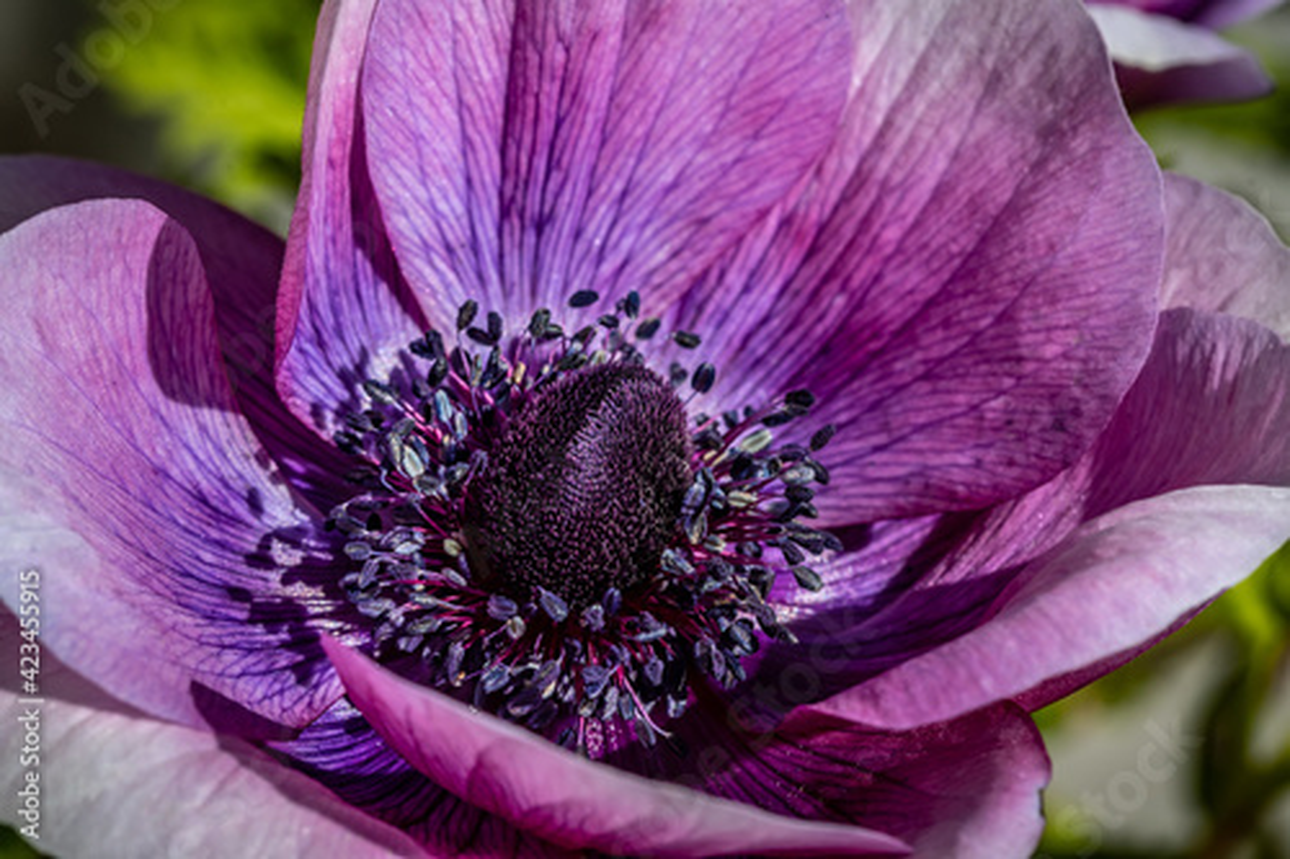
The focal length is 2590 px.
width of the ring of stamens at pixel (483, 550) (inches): 0.9
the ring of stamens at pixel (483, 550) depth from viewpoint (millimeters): 129
